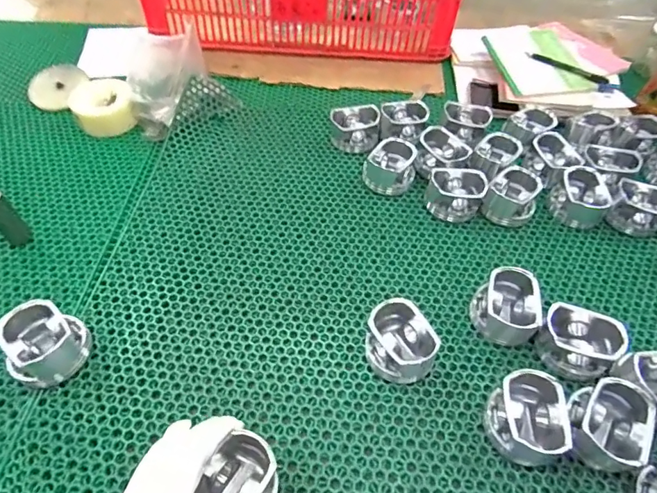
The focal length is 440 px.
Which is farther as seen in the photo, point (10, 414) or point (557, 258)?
point (557, 258)

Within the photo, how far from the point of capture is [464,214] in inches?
23.66

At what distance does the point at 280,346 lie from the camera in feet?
1.593

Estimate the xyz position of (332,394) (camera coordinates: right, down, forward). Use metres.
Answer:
(0.004, 0.153, 0.455)

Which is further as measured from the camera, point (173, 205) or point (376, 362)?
point (173, 205)

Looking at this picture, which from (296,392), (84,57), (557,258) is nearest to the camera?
(296,392)

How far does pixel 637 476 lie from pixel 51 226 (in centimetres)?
72.1

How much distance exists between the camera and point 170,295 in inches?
20.45

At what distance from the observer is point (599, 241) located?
594 mm

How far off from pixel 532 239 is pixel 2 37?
102.8 centimetres

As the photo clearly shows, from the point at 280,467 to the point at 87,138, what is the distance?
1.920ft

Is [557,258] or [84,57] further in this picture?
[84,57]

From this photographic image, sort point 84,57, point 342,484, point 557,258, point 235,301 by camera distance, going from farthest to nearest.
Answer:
point 84,57 > point 557,258 > point 235,301 > point 342,484

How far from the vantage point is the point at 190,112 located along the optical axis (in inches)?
27.83

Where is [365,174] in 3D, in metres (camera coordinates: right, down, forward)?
(0.055, -0.106, 0.646)

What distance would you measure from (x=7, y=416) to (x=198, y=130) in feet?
1.507

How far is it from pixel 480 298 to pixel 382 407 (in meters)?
0.171

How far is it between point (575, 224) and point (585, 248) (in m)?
0.042

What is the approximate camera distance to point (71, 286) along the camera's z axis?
1.725 ft

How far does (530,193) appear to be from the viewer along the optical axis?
592 millimetres

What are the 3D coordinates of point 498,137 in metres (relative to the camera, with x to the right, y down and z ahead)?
(0.253, -0.162, 0.654)

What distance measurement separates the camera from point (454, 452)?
42.4 centimetres

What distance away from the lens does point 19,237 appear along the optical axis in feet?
1.881
